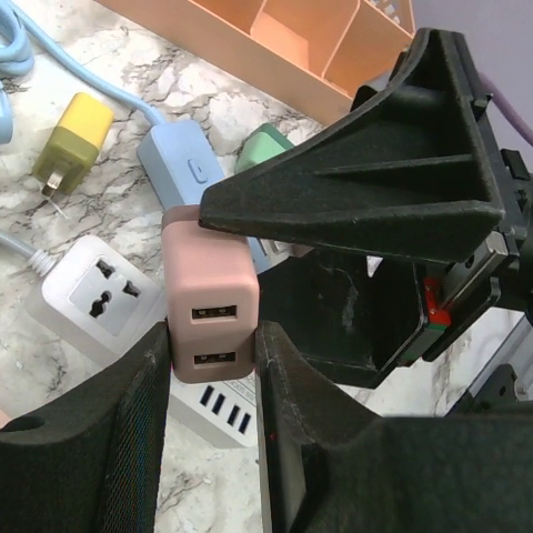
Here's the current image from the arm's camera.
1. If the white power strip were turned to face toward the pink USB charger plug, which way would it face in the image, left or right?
Right.
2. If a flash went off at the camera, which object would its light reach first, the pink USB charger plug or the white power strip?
The pink USB charger plug.
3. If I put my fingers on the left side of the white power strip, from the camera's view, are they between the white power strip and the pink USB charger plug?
No.
